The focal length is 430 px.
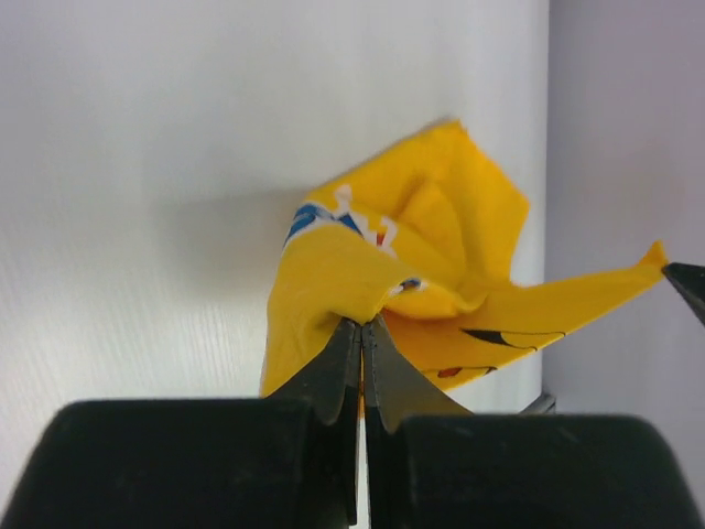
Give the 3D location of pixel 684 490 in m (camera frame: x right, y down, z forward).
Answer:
(0.023, 0.016, 0.030)

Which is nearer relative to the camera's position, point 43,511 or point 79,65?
point 43,511

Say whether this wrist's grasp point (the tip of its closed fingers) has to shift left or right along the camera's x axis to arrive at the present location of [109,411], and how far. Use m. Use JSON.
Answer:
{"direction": "left", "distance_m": 0.021}

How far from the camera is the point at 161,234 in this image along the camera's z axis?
311mm

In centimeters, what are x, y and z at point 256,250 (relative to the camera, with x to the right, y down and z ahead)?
(-8.6, -1.2, 36.3)

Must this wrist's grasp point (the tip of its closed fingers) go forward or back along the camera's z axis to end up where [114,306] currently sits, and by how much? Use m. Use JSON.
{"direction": "forward", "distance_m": 0.149}

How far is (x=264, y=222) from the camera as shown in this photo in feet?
1.193

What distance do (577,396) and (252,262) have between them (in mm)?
698

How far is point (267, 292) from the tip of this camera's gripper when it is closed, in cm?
23.7

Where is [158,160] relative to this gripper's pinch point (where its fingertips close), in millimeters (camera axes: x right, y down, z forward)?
(-143, -93, 154)

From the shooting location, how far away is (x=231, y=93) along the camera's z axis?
330mm

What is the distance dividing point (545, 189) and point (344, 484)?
0.703 meters

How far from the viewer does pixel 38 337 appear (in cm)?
27.2

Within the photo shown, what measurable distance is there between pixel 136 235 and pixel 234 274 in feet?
0.264

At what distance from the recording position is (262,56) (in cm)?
34.2

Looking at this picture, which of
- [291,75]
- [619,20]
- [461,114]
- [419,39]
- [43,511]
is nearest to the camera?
[43,511]

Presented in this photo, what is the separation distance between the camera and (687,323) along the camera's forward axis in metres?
0.626

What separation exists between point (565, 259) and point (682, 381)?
24.9 cm

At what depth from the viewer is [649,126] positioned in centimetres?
59.8

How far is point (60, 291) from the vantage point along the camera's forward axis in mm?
276

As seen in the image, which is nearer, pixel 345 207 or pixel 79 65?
pixel 79 65

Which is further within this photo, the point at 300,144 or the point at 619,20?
the point at 619,20

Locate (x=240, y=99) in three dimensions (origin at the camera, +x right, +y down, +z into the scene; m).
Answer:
(-0.092, -0.129, 0.335)

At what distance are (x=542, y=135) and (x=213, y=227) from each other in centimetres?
53.0

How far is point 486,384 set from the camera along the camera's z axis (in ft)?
2.119

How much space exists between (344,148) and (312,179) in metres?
0.047

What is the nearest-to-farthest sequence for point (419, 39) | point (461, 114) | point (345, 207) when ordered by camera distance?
point (345, 207) < point (419, 39) < point (461, 114)
